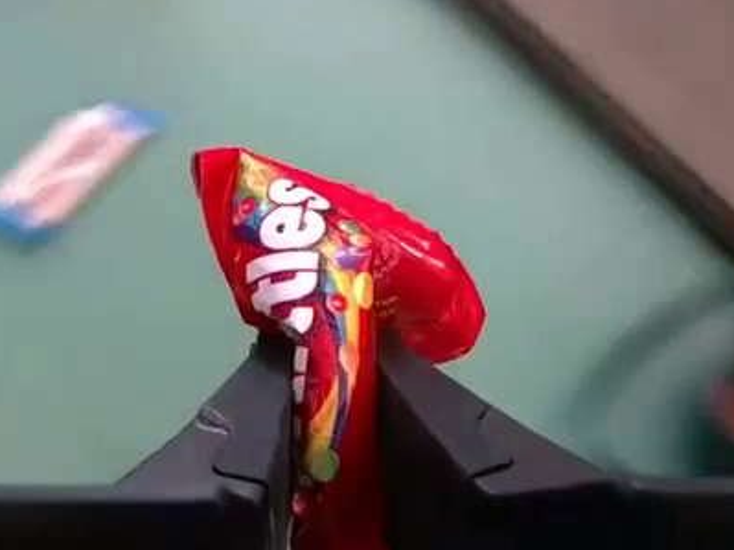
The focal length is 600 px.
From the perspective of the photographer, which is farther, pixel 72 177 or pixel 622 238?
pixel 622 238

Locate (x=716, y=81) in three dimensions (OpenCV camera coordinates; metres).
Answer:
(0.235, -0.132, 0.440)

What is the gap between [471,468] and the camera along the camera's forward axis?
65 millimetres

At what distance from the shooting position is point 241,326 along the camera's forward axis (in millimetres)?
279

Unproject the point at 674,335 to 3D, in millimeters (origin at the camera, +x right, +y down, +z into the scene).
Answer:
(165, 33, 353)

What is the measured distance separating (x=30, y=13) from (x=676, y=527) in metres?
0.37

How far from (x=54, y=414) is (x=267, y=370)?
199 mm

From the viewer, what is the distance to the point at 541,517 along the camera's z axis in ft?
0.17

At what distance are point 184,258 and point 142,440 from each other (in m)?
0.09

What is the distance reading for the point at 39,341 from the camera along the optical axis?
249 mm

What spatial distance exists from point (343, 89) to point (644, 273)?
0.20m

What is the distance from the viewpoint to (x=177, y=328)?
27.0cm

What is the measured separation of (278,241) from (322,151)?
0.24 metres

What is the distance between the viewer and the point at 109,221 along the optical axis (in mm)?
278

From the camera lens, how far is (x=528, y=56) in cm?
39.9

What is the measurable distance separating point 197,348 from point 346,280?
0.19 m

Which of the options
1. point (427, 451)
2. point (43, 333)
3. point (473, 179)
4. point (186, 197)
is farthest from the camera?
point (473, 179)

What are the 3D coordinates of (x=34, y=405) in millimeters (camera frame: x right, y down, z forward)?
(-141, 56, 238)

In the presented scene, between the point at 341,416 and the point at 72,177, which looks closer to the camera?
the point at 341,416

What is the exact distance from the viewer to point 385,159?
34.1cm

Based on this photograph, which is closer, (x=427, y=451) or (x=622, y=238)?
(x=427, y=451)

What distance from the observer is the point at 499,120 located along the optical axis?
37.6 centimetres

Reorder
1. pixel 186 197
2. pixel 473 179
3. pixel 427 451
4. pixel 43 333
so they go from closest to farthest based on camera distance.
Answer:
pixel 427 451 → pixel 43 333 → pixel 186 197 → pixel 473 179
